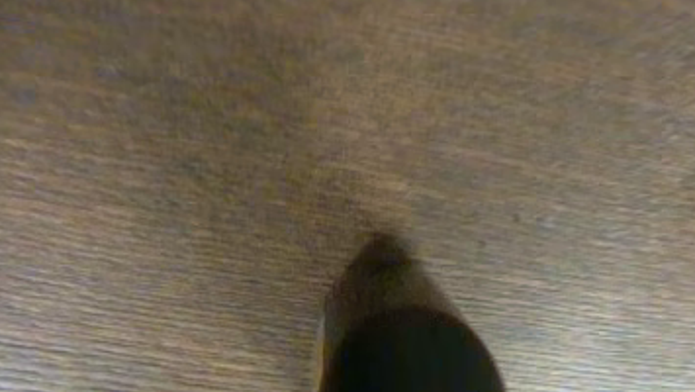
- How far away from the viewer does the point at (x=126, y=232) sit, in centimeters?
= 15.9
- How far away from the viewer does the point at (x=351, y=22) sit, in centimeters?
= 15.6
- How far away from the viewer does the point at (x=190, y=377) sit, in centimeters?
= 16.2
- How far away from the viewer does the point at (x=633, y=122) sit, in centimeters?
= 15.9
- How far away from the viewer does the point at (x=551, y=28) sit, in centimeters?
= 15.7
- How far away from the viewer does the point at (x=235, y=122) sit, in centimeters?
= 15.7
